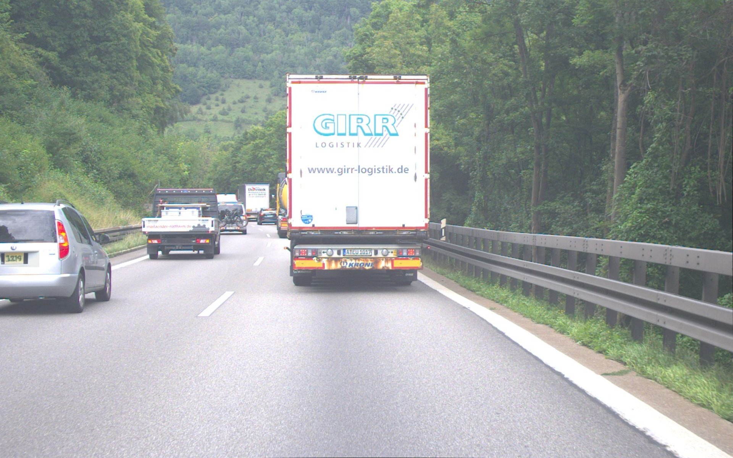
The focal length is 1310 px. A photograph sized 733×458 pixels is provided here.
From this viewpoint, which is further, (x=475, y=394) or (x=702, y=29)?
(x=702, y=29)

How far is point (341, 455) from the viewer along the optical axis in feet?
26.2

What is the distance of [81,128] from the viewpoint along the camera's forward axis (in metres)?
60.1

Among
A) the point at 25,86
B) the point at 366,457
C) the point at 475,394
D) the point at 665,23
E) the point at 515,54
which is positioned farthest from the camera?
the point at 25,86

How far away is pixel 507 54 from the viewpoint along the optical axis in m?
54.2

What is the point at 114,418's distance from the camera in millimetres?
9236

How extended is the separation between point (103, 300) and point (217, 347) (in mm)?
6893

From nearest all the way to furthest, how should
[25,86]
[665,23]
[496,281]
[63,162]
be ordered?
[496,281] → [665,23] → [63,162] → [25,86]

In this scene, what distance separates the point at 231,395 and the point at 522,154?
138ft

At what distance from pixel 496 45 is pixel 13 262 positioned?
33.0m

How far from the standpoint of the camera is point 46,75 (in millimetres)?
74758

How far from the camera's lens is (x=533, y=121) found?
52.2 metres

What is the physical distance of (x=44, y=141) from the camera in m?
54.0

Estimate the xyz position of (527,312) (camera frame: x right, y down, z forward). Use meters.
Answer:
(2.39, 1.29, 19.16)

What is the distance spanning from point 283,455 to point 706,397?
374 centimetres

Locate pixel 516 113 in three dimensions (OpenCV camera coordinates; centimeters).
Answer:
(616, -444, 5276)

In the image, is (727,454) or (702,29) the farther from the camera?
(702,29)

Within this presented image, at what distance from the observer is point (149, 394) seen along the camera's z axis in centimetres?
1039

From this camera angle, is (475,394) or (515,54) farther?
(515,54)

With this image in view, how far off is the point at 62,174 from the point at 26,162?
9282 mm

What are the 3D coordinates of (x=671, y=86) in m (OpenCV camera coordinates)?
(7.54, -3.38, 32.11)

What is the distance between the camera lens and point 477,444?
823cm

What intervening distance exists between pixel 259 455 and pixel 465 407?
2461mm
